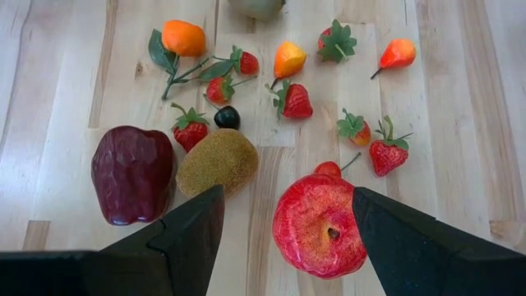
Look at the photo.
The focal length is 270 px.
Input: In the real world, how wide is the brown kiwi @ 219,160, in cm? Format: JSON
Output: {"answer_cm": 6.7}
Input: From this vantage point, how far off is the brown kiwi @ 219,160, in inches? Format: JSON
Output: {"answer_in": 8.4}
